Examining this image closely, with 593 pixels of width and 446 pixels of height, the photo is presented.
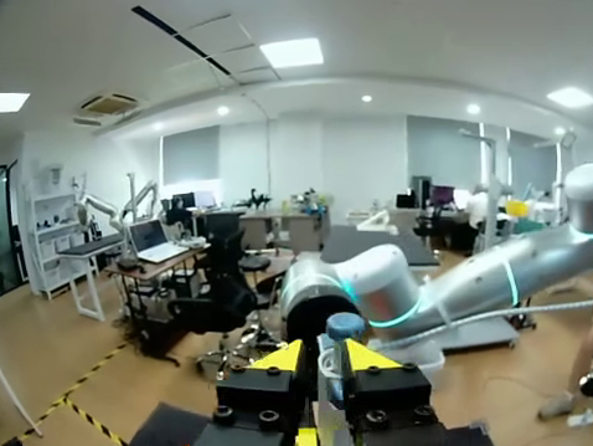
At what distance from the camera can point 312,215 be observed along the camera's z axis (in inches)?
141.35

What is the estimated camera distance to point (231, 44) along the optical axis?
6.915 feet

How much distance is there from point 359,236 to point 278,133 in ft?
11.062

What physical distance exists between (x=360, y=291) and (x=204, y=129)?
18.815 feet

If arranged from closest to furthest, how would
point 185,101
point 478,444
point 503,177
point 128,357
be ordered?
1. point 478,444
2. point 128,357
3. point 185,101
4. point 503,177

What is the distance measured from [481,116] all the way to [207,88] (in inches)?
181.61

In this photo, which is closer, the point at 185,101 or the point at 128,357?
the point at 128,357

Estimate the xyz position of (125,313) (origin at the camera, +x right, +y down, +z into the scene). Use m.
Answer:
(-1.803, 0.886, 2.206)

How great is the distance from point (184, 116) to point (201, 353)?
382.5 centimetres

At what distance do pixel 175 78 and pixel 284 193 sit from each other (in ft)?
9.444

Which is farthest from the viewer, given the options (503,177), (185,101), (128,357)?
(503,177)

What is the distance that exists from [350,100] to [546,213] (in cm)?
382.5

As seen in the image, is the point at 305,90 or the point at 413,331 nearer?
the point at 413,331

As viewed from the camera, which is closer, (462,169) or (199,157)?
(462,169)

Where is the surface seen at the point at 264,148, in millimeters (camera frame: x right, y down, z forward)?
(-638, -1472, 5050)

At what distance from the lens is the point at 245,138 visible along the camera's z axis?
5099 millimetres

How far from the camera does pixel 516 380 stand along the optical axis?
40.50 inches

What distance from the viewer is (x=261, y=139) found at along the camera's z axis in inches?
198.39

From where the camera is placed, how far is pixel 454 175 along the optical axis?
451.1 cm

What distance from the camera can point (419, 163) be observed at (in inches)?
181.56

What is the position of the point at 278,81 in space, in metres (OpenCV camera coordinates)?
(-0.274, -1.888, 3.151)

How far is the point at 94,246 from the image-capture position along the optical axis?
2.301m

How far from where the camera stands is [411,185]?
15.258ft
